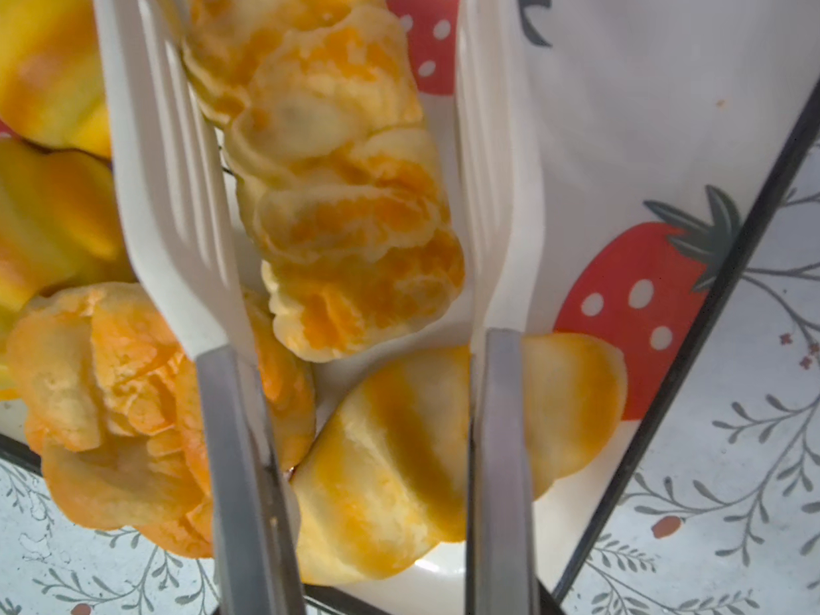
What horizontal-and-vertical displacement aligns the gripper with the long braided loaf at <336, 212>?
left by 0.012 meters; up by 0.063 meters
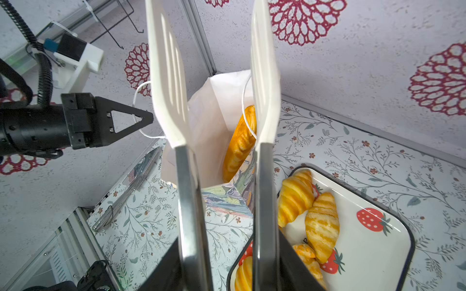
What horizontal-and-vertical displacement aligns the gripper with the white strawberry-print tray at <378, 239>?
right by 0.323 meters; down by 0.251 meters
